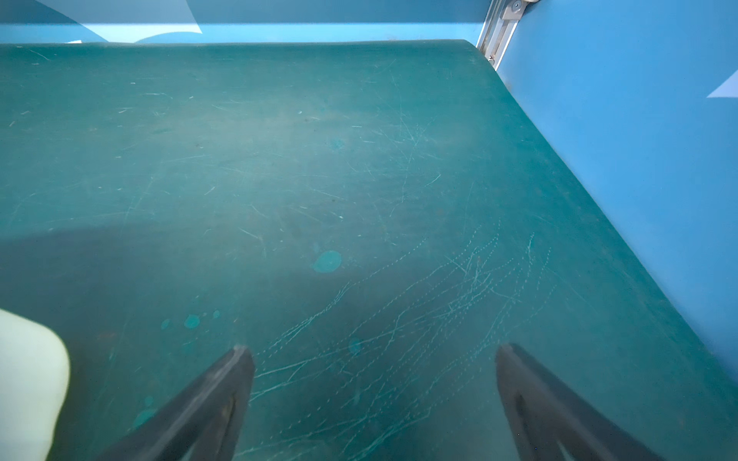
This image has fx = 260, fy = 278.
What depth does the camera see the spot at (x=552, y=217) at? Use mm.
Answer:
228 mm.
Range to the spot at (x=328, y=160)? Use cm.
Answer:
24.6 cm.
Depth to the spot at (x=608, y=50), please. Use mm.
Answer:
270 mm.
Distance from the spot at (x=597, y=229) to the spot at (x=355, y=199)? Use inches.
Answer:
8.4 in.
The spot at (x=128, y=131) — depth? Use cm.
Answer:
24.6 cm.
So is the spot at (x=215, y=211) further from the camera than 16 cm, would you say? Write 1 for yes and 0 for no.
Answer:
1
